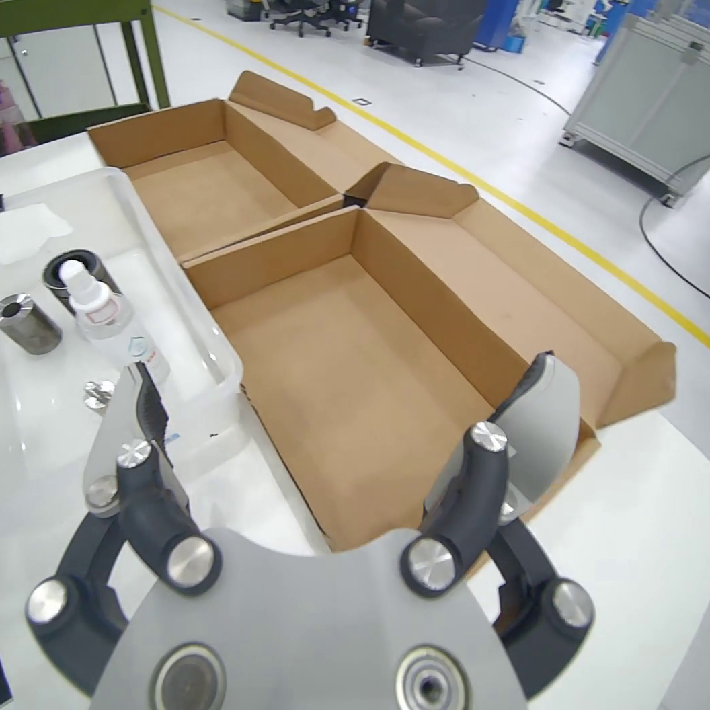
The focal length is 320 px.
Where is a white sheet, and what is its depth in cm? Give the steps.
Pixel: (25, 233)
Opposite edges: (13, 210), (38, 251)
Size in pixels = sqrt((38 - 13)^2 + (251 - 210)^2) = 48 px
Actual size: about 4.6 cm
Depth = focal length * actual size / size in pixels = 320 * 4.6 / 48 = 30.7 cm
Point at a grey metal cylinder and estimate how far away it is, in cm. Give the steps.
Pixel: (25, 323)
Opposite edges: (1, 300), (51, 350)
Size in pixels = sqrt((51 - 1)^2 + (350 - 300)^2) = 71 px
Actual size: about 6.3 cm
Depth = focal length * actual size / size in pixels = 320 * 6.3 / 71 = 28.4 cm
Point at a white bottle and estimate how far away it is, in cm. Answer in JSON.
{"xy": [109, 311], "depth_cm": 22.6}
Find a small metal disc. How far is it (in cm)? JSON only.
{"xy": [97, 392], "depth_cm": 24.8}
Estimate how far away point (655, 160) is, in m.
1.905
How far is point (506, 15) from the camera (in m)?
3.453
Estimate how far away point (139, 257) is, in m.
0.398
